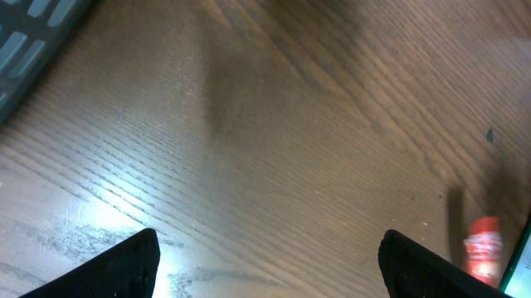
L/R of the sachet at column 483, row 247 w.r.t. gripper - right
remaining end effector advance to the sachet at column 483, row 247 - 17.8 cm
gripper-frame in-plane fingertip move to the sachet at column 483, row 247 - right 27.3 cm and down 18.8 cm
